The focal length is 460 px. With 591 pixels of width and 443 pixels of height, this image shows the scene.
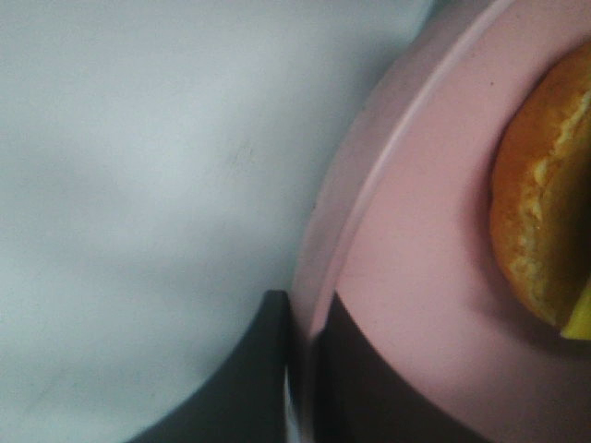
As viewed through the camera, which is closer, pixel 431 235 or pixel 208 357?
pixel 431 235

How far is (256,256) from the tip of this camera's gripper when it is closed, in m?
0.107

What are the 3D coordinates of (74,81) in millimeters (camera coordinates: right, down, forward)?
(-78, -43, 165)

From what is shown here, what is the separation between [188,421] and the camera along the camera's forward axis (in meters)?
0.064

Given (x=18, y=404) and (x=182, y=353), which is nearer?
(x=18, y=404)

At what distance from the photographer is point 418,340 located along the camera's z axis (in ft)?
0.475

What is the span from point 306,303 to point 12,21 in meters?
0.135

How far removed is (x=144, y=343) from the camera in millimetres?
208

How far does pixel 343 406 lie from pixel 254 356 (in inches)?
0.83

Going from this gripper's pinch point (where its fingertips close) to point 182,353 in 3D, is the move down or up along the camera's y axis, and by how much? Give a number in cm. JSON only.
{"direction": "down", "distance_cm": 4.0}

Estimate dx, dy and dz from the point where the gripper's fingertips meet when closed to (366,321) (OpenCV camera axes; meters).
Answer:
(0.020, 0.002, 0.011)

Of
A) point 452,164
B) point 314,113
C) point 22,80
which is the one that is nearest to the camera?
point 452,164

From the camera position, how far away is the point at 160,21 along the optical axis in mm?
174

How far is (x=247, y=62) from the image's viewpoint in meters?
0.195

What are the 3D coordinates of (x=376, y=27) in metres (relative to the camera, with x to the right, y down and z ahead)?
(0.039, -0.085, 0.223)

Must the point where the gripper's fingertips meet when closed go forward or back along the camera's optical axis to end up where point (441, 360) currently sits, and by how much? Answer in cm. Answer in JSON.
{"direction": "forward", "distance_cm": 3.1}

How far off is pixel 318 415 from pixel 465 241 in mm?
78

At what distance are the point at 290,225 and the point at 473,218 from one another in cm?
10.4

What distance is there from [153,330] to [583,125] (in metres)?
0.182

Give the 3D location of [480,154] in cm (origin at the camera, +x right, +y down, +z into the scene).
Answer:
(5.5, -1.5, 13.8)

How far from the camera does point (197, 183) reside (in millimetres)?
199

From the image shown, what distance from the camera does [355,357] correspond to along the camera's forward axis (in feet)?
0.278

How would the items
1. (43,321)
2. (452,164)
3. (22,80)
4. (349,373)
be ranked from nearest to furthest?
(349,373)
(452,164)
(22,80)
(43,321)

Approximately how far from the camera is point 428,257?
13.9 cm

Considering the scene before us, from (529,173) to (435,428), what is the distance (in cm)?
9.2

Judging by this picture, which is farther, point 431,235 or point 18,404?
point 18,404

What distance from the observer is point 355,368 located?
0.266 ft
